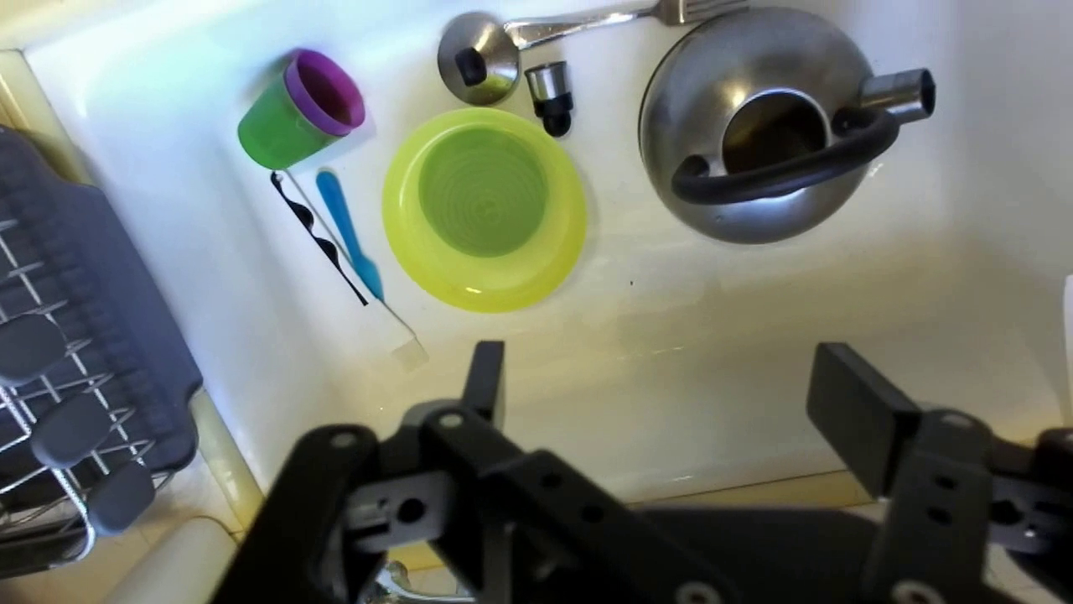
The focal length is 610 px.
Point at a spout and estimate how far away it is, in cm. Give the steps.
Position in the image: (899, 93)
Edges: (894, 74), (903, 123)
Span in pixels = √((903 - 894)² + (123 - 74)²) = 50 px
Physical span ≈ 3.7 cm
Distance = focal length × physical span / span in pixels = 610 × 3.7 / 50 = 45.1 cm
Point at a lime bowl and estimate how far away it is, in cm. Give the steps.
Position in the image: (482, 187)
Edges: (391, 164), (577, 257)
Span in pixels = √((577 - 391)² + (257 - 164)²) = 208 px
Physical span ≈ 18.5 cm
Distance = focal length × physical span / span in pixels = 610 × 18.5 / 208 = 54.3 cm
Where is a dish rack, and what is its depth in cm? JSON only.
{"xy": [76, 279], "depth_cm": 47.6}
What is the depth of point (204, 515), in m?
0.586
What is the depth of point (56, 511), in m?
0.532
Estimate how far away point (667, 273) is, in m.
0.616
